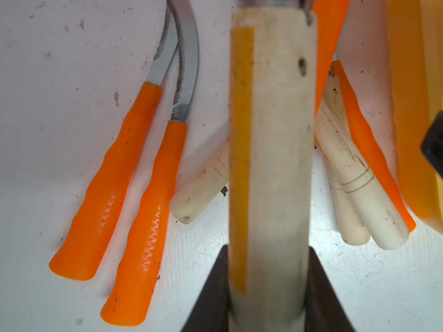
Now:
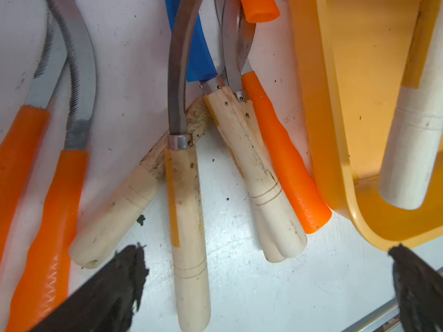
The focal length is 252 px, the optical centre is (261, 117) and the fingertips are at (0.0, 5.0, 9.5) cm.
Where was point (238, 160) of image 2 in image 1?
[321, 145]
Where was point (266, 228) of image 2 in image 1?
[356, 215]
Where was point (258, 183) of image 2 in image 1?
[346, 169]
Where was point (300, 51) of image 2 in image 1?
[393, 39]
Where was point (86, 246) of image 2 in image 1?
[182, 203]
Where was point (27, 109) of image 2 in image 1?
[148, 85]
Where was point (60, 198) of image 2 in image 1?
[165, 159]
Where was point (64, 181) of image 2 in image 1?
[169, 146]
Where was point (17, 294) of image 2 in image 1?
[131, 231]
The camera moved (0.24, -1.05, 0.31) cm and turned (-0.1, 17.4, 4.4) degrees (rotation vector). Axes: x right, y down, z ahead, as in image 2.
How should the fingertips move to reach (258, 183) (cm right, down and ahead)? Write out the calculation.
In image 1: (346, 169)
Lens distortion: small, but non-square pixels can throw off triangulation
Depth by eye ≈ 18.2 cm
Right of the camera ≈ -0.2 cm
Down from the camera ≈ 4.4 cm
Offset = (right, down, depth) - fingertips = (-0.2, 4.4, 18.2) - (0.0, 5.0, 9.5) = (-0.2, -0.6, 8.7) cm
Between the fingers? no
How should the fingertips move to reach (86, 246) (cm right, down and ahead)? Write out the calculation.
In image 1: (182, 203)
Lens distortion: small
With the camera's turn undone = (182, 203) rotated by (0.1, -17.4, -4.4) degrees = (95, 226)
Shift in y = 226 - 246 = -20 px
Pixels from centre = 226 - 117 = 109 px
Depth = (focal length · move down - pixels from centre · move ahead) / shift = (252 · (-1.05) - 109 · 0.31) / (-20) = (-264.6 - 33.79) / (-20) = -298.39 / (-20) = 14.9 cm
Right of the camera ≈ -10.4 cm
Down from the camera ≈ 7.2 cm
Offset = (right, down, depth) - fingertips = (-10.4, 7.2, 14.9) - (0.0, 5.0, 9.5) = (-10.4, 2.2, 5.4) cm
Between the fingers? no
